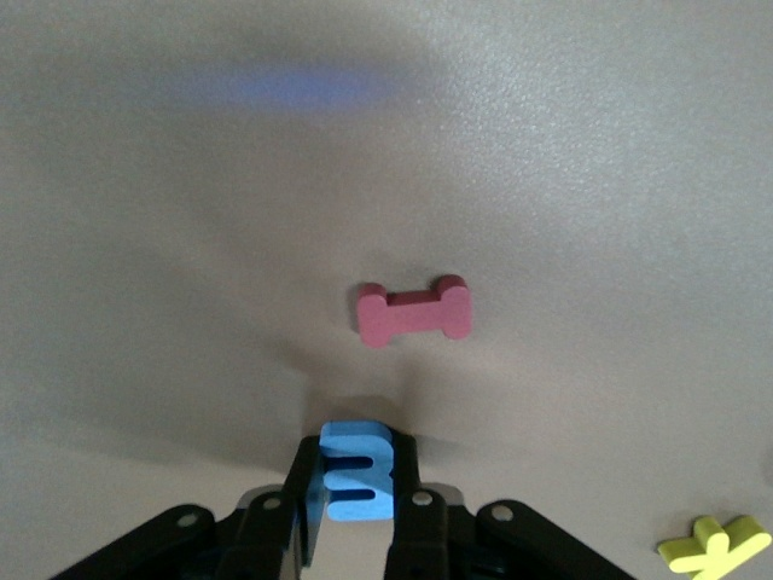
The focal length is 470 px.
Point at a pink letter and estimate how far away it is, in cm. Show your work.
Location: (414, 312)
Edges: (355, 317), (472, 305)
Size in pixels = √((472 − 355)² + (317 − 305)²) = 118 px
Real size ≈ 3.2 cm
Depth = focal length × real size ÷ size in pixels = 470 × 3.2 ÷ 118 = 12.7 cm
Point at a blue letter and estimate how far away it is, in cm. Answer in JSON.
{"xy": [355, 470], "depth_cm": 14.8}
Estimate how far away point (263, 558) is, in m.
0.089
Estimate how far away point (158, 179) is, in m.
0.122
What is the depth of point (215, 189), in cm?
12.3
